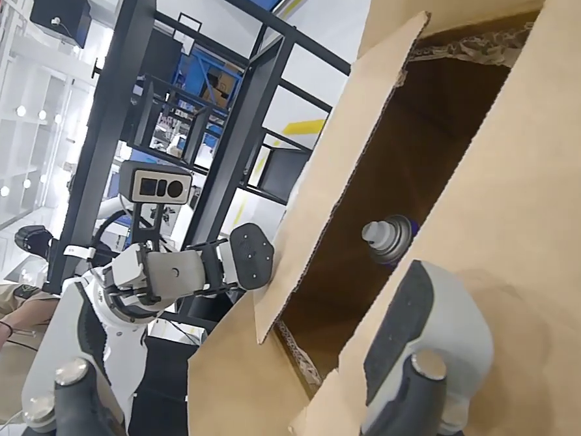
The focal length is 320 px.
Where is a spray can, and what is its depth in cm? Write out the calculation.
Position in the image: (387, 235)
Edges: (373, 257), (400, 215)
Apparent size = sqrt((400 - 373)^2 + (257 - 215)^2) = 50 px
True size: about 4.0 cm
Distance = focal length * true size / apparent size = 320 * 4.0 / 50 = 25.6 cm
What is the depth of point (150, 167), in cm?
29.5
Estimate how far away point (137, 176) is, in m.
0.29
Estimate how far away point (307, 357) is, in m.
0.23
